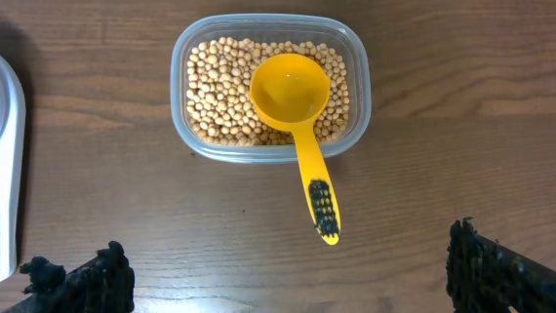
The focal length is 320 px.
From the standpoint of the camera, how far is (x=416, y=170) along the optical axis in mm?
334

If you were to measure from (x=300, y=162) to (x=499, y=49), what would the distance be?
0.297 meters

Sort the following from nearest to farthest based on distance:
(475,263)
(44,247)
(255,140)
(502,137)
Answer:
(475,263) → (255,140) → (44,247) → (502,137)

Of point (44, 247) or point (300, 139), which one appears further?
point (44, 247)

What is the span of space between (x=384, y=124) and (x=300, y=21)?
5.67 inches

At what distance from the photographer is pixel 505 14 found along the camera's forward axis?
366mm

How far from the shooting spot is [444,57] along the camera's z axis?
352 mm

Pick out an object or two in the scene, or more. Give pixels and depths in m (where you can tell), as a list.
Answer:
- clear tub (354,51)
- yellow scoop (297,115): 0.261 m

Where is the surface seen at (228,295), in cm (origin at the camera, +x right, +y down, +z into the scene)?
(-4.7, 13.3, 30.4)

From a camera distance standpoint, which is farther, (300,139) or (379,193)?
(379,193)

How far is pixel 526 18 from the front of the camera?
36.9 centimetres

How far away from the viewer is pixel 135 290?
29.7 cm

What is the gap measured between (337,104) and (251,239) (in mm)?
153

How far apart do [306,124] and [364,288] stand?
183mm

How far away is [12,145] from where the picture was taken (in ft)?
0.907

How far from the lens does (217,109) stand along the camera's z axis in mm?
269

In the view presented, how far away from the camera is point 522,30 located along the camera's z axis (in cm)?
36.6

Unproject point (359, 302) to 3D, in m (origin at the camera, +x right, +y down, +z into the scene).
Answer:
(0.081, 0.145, 0.315)
